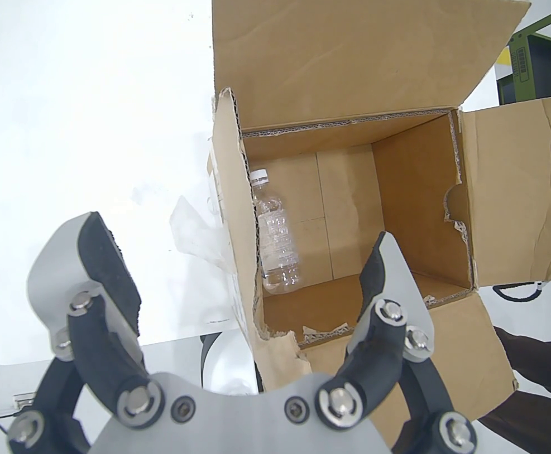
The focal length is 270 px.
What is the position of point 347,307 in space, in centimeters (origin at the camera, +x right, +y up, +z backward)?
(9.3, -10.5, -36.2)

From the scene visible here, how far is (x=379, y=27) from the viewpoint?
0.214 meters

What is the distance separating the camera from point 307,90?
244 millimetres

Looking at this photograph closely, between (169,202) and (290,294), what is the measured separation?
0.777 feet

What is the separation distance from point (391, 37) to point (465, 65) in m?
0.119

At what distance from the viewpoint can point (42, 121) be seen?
0.330m

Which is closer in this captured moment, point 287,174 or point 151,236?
point 151,236

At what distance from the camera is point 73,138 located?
1.134 ft

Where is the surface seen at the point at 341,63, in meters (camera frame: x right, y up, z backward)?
(0.057, 0.141, -0.231)

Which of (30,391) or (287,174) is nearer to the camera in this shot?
(287,174)

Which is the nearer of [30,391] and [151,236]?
[151,236]

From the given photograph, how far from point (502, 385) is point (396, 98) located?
13.55 inches

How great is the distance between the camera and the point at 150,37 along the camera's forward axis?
371 millimetres

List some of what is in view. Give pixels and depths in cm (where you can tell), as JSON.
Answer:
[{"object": "clear plastic bottle", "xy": [277, 243]}, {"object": "open cardboard box", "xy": [341, 37], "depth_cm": 21.0}]

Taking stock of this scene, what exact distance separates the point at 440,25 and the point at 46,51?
48.9cm

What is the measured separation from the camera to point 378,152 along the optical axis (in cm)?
48.0

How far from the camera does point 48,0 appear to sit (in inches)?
12.62

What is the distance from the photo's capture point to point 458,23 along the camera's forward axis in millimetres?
236
